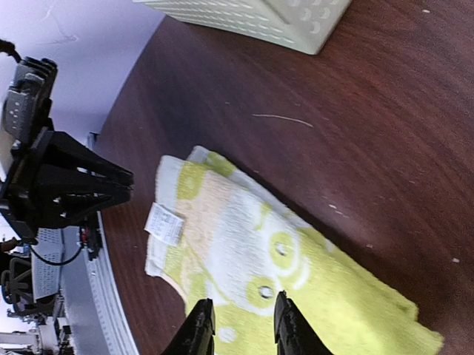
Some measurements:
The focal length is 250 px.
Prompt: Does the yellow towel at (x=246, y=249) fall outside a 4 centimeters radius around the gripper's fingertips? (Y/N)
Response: Y

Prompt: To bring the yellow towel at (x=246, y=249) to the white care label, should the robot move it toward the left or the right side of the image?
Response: left

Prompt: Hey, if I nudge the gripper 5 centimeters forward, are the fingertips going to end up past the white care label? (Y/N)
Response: N

